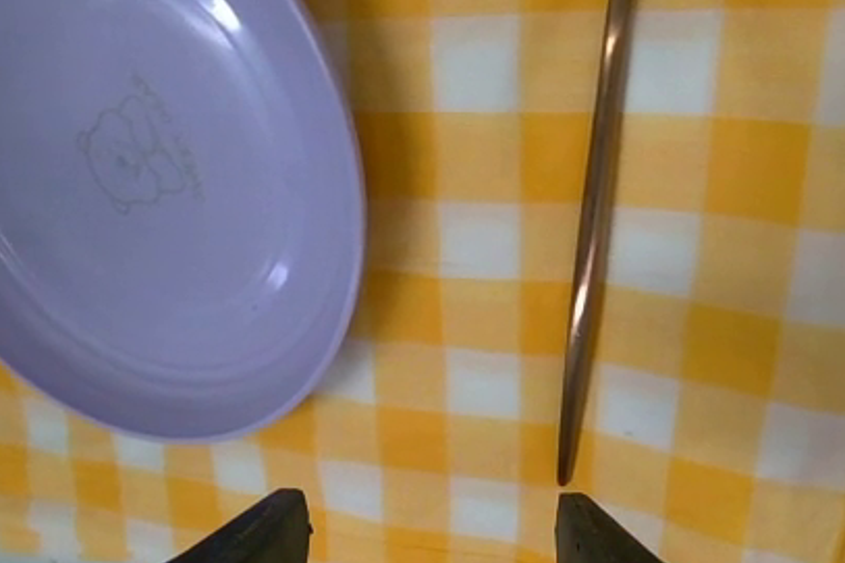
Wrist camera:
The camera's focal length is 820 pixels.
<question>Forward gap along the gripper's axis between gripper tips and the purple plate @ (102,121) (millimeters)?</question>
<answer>around 169 mm</answer>
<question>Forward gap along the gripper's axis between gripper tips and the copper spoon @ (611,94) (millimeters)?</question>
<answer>around 120 mm</answer>
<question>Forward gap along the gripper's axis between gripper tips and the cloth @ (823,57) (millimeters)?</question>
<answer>around 106 mm</answer>
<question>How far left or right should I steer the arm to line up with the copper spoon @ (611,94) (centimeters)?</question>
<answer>right: 4.5 cm</answer>
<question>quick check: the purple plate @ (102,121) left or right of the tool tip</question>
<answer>left</answer>
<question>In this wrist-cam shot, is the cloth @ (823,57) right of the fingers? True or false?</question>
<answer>true</answer>
